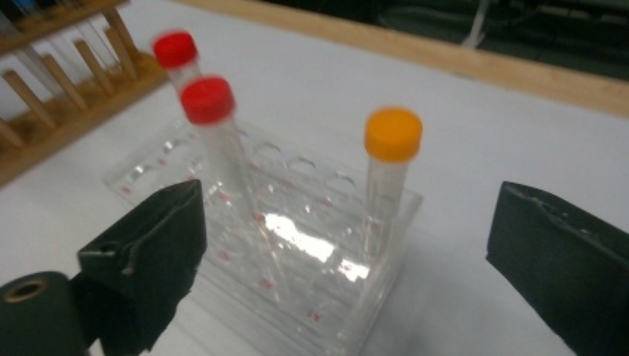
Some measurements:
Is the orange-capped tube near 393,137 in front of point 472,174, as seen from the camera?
Yes
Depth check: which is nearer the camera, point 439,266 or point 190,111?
Point 190,111
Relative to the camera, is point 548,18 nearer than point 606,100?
No
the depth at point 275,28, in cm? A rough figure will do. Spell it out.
Forty-four centimetres
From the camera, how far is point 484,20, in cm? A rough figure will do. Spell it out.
One hundred forty-seven centimetres
